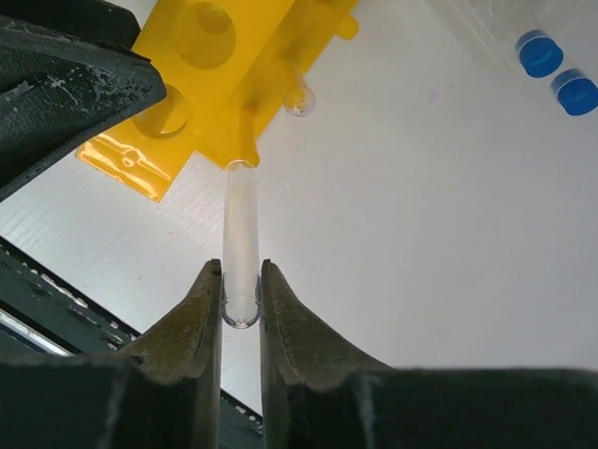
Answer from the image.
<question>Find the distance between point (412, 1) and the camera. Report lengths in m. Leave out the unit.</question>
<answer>0.241</answer>
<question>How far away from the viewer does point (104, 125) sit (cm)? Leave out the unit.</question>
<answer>13.1</answer>
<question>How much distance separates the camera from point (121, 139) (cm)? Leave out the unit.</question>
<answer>16.8</answer>
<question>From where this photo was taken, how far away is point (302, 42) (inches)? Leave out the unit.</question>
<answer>9.2</answer>
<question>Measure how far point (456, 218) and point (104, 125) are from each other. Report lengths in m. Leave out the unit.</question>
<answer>0.246</answer>
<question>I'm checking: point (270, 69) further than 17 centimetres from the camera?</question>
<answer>yes</answer>
